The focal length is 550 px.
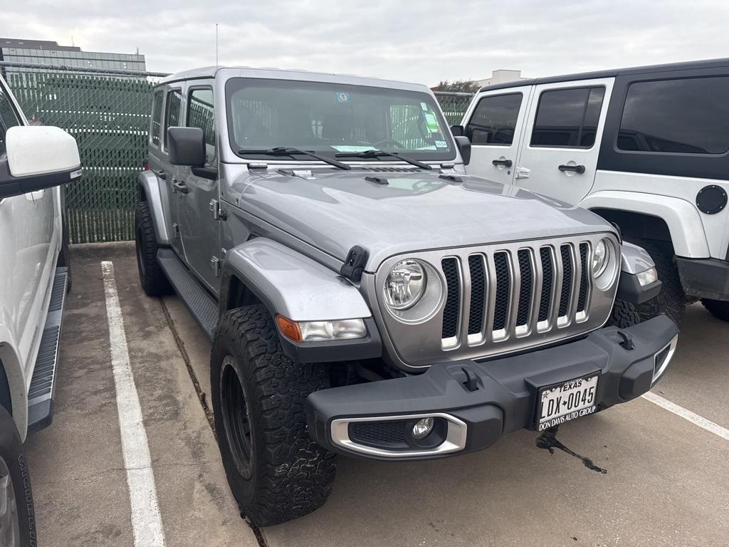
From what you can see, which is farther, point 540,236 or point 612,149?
point 612,149

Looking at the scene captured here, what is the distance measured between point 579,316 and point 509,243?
1.82ft

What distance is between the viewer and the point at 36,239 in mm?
2932

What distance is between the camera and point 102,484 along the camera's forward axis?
2561 mm

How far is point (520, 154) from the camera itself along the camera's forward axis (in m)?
5.21

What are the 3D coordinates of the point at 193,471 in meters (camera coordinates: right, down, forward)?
(-0.83, 0.96, 2.68)

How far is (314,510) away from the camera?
2.19 m

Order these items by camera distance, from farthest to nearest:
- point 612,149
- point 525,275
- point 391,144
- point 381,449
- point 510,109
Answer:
point 510,109
point 612,149
point 391,144
point 525,275
point 381,449

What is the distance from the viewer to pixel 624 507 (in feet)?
8.18

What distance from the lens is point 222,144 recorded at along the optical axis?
3.09 m

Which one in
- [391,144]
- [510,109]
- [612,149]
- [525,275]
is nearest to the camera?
[525,275]

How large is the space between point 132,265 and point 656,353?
5.76 m

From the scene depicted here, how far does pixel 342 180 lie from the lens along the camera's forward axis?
2875mm

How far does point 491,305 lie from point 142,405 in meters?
2.27

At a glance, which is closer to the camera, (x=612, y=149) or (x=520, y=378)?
(x=520, y=378)

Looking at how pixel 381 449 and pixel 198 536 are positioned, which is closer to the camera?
pixel 381 449

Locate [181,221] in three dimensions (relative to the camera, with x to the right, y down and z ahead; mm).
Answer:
(-1403, -395, 4203)

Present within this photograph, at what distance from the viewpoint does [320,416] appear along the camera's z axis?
5.85 feet

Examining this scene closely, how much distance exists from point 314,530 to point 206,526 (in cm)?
46

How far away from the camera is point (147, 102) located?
6758mm

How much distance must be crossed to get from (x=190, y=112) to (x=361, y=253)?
2.44 meters

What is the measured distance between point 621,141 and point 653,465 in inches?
101

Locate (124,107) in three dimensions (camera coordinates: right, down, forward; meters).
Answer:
(-2.92, -2.02, 6.67)
